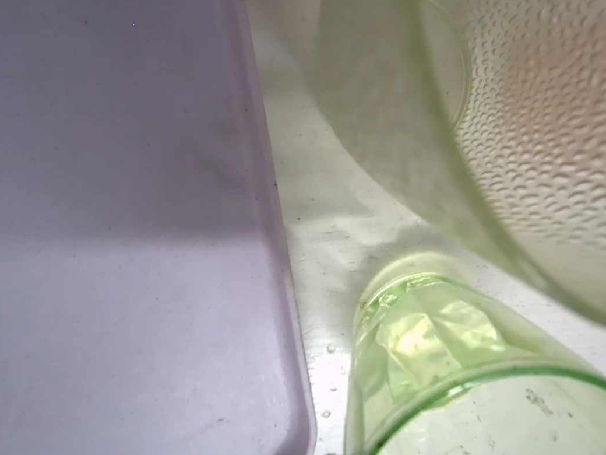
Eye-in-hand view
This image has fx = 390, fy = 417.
1. Give me the range from the camera to the point at (366, 229). Use millimeters.
148 millimeters
2. Estimate the distance between the camera and the point at (110, 30). Use millimeters.
126 millimeters
3. Next, the distance between the point at (366, 229) and the point at (204, 251). Use millimeters.
59 millimeters
4. Give me the range from the camera to the point at (43, 335). Use millimeters.
141 millimeters
5. Give the depth of the point at (251, 202) relative to the camera. Use millimeters.
140 millimeters
6. So how far away from us is the point at (204, 251) in this picture (millimeters)?
141 millimeters
